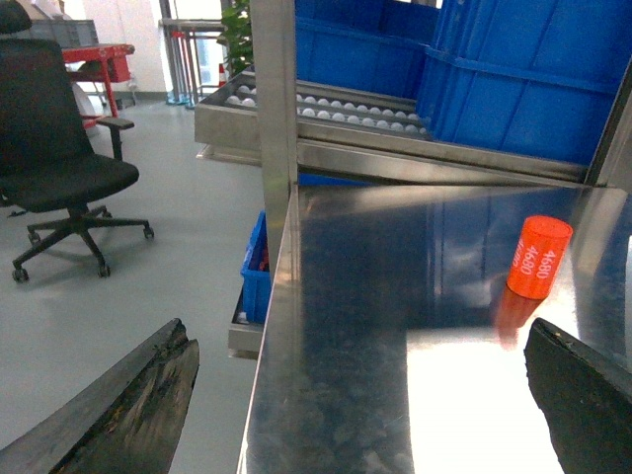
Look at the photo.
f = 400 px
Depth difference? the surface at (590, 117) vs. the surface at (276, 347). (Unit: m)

Around 0.381 meters, I think.

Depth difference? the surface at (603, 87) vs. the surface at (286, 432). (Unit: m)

Around 0.421 meters, I think.

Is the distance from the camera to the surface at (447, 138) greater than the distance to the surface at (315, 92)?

no

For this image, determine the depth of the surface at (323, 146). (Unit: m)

I'd say 0.722 meters.

